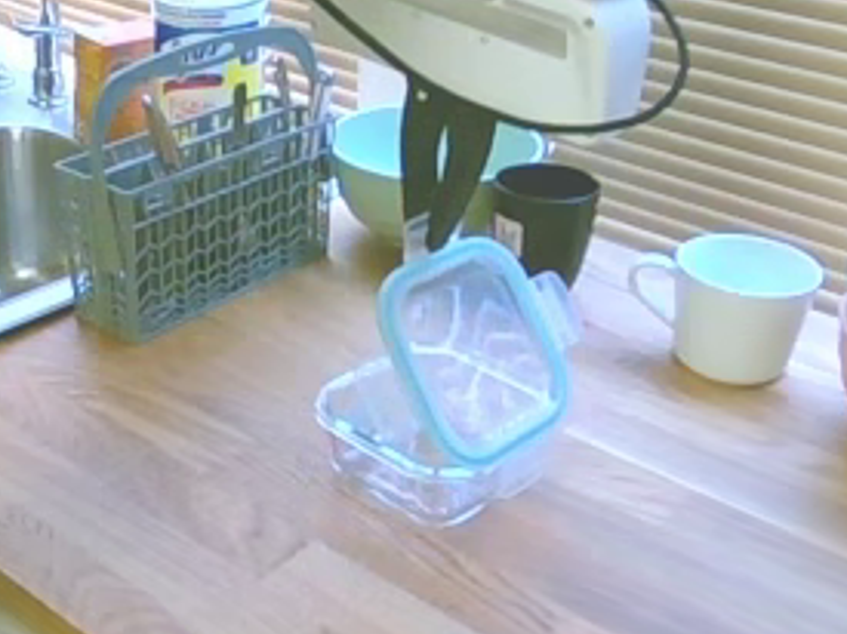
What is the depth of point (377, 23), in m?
0.657
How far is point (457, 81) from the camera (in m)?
0.634
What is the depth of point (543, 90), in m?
0.598
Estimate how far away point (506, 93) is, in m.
0.614
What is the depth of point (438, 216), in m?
0.683
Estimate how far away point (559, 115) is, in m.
0.596
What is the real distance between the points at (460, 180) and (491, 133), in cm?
3.0
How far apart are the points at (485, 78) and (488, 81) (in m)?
0.002
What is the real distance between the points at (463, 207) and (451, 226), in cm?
1.3
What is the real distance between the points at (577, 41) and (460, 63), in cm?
7.2
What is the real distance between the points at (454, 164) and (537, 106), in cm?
7.1
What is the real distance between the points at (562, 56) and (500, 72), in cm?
3.8
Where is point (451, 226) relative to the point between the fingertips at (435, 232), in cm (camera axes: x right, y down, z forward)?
0.8, -0.3, -1.1
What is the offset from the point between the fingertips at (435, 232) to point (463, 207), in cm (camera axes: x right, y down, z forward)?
1.4, -1.3, -1.4
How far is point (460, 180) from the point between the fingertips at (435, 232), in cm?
4.7
